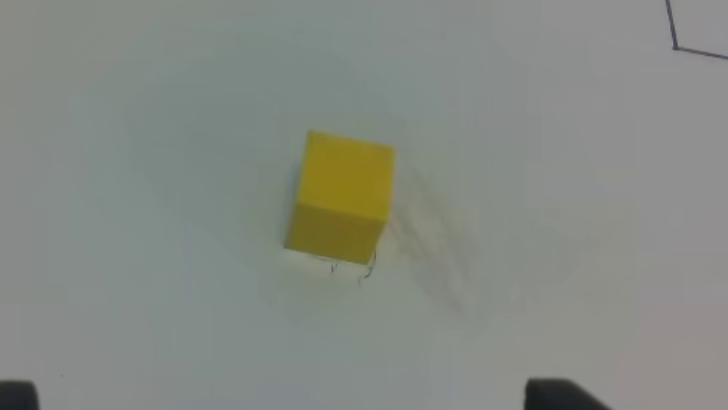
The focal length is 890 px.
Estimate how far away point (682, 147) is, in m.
0.46
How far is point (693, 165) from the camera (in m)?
0.45
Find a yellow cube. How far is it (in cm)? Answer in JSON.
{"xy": [341, 210], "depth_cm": 36.0}
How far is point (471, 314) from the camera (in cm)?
39.0
